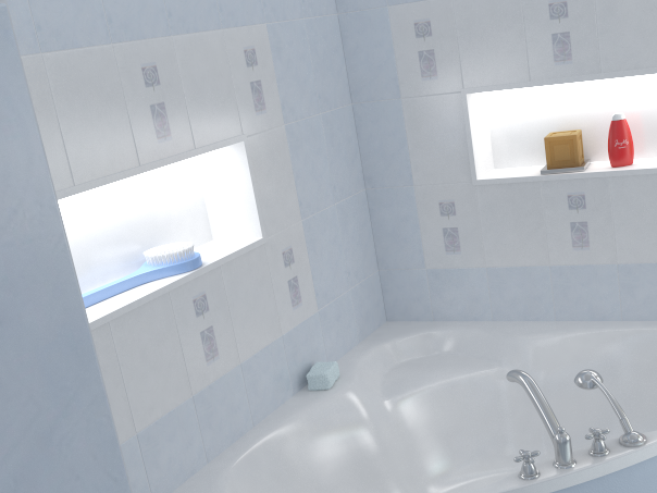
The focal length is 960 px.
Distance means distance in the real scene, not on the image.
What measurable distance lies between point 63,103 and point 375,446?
1.51 metres

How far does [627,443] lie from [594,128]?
141 centimetres

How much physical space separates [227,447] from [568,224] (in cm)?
146

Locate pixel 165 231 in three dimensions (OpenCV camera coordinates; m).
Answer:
(-0.50, -0.04, 3.07)

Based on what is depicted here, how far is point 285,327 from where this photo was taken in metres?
3.28

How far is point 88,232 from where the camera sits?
9.13 ft

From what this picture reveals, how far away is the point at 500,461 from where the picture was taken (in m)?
3.39

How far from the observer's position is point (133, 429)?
8.58 feet

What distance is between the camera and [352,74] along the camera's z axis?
3.72 metres

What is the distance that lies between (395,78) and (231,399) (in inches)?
54.5

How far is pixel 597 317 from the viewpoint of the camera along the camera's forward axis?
3.50m

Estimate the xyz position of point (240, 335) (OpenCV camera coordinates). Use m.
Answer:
(-0.27, 0.28, 3.06)

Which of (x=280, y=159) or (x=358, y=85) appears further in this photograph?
(x=358, y=85)

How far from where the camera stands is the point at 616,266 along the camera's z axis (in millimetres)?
3415

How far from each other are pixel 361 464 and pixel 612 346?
3.29 ft

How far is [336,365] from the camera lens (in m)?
3.38

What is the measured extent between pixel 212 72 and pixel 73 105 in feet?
1.98

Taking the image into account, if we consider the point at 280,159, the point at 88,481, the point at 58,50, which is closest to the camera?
the point at 88,481

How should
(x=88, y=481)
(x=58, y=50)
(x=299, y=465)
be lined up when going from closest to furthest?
(x=88, y=481) < (x=58, y=50) < (x=299, y=465)

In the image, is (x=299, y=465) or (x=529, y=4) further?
(x=529, y=4)

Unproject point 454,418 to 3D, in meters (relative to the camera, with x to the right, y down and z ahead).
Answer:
(0.45, 0.62, 3.42)

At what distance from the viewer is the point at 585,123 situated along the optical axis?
3.53 metres
